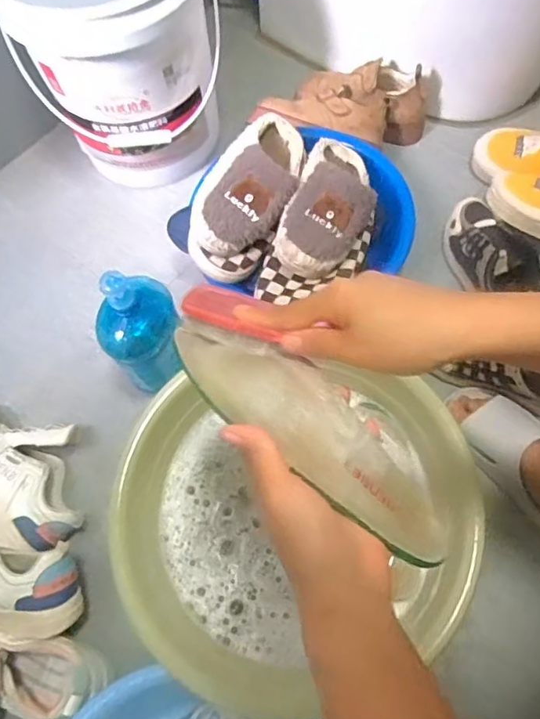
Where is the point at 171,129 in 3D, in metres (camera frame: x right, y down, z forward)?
(-0.155, -0.363, 0.846)

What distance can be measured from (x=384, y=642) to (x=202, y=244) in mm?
570

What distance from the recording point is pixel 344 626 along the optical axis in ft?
0.920

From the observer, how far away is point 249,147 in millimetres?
756

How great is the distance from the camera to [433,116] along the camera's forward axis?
979mm

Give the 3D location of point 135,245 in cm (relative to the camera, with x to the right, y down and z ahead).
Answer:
(-22.9, -19.7, 93.4)

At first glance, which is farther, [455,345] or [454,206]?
[454,206]

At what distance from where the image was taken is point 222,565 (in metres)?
0.663

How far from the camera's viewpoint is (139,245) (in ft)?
3.058

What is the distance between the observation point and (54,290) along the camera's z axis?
2.987 ft

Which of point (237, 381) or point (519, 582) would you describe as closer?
point (237, 381)

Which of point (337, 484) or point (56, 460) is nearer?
point (337, 484)

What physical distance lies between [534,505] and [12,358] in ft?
2.604

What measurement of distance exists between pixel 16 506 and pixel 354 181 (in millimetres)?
614

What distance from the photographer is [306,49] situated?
1049 millimetres

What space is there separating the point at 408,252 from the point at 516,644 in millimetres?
556

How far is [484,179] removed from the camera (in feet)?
2.994

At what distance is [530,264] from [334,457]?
59.3 centimetres

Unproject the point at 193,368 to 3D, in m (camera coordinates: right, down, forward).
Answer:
(-0.050, 0.005, 0.360)

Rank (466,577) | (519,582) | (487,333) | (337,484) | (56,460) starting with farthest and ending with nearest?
(56,460), (519,582), (466,577), (337,484), (487,333)

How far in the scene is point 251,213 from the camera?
2.421 ft

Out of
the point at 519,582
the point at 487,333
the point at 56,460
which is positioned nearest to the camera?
the point at 487,333

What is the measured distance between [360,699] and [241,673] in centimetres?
35.4
